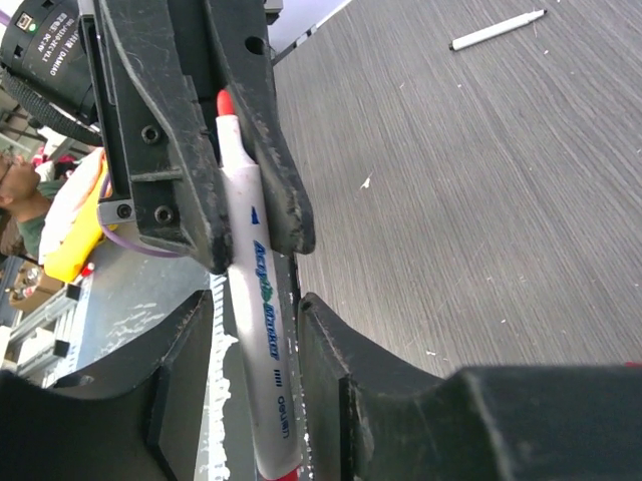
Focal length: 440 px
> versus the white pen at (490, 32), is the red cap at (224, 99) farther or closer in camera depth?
Closer
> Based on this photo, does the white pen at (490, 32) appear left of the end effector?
Nope
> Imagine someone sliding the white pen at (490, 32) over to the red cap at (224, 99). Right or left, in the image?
Left
